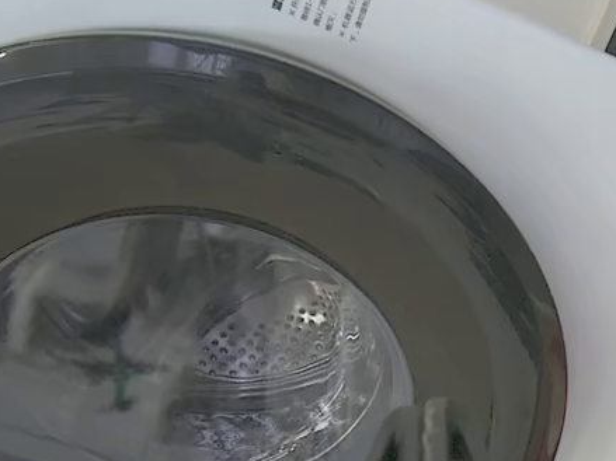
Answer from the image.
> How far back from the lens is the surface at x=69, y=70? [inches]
The depth is 12.6 in.
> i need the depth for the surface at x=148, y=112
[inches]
Roughly 12.8 in.
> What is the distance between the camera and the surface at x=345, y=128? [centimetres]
Roughly 32.1 cm.
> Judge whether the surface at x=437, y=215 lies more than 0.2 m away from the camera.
Yep
